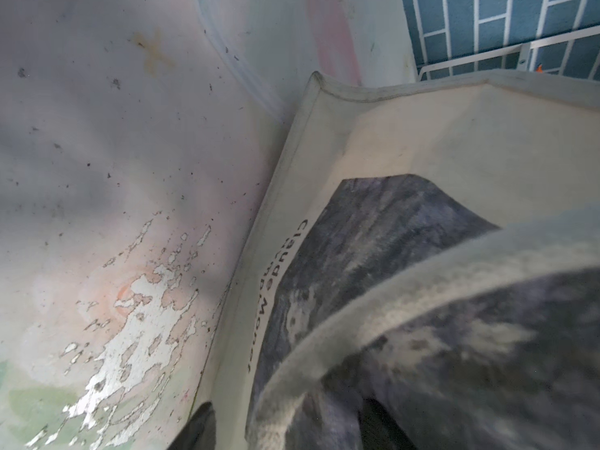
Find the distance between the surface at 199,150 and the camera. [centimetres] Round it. Roughly 19 cm from the viewpoint.
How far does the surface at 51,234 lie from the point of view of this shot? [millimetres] It's roughly 130 mm from the lens.
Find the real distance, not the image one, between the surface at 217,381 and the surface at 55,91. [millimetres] My estimate is 202 mm.
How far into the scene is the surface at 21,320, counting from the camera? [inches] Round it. Estimated at 5 in.
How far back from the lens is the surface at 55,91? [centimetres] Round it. It's roughly 13 cm from the lens.
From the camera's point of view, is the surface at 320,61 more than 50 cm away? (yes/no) No
